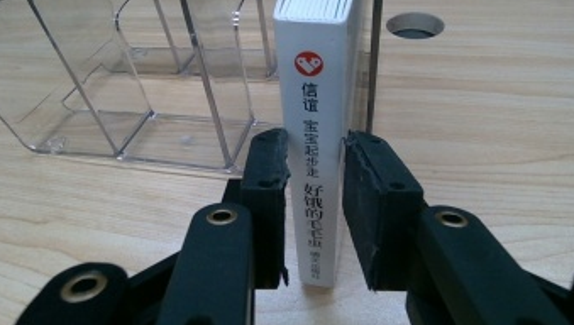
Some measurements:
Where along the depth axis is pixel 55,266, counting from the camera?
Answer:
~7.9 inches
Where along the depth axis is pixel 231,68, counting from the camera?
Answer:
~8.0 inches
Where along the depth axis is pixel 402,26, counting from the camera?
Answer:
~13.2 inches
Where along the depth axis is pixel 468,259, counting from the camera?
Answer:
~2.5 inches
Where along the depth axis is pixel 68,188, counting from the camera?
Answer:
~9.3 inches
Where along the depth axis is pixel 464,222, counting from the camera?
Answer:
~2.8 inches
